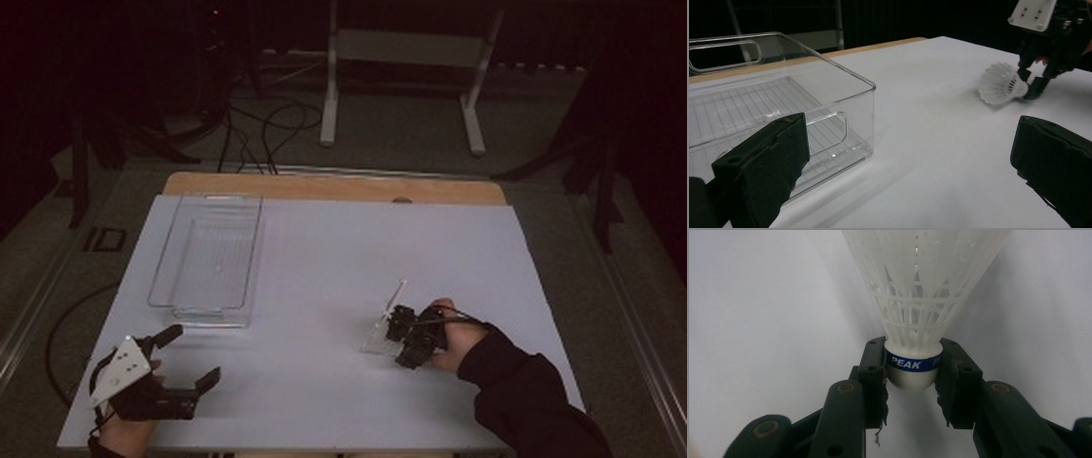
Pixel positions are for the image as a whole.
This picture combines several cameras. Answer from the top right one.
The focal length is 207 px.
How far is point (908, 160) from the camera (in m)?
0.21
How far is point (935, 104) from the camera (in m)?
0.32
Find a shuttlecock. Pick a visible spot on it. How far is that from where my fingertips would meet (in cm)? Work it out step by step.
Where the fingertips would meet: pixel (908, 127), depth ~ 11.4 cm
Shuttlecock: pixel (1001, 84), depth ~ 33.0 cm
Ahead = object depth - fingertip depth = 33.0 - 11.4 = 21.6 cm
Right of the fingertips ~ 16.8 cm
Down from the fingertips ~ -5.4 cm
Straight-line distance = sqrt(ahead**2 + right**2 + down**2) = sqrt(21.6**2 + 16.8**2 + (-5.4)**2) = 27.9 cm
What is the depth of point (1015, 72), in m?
0.32
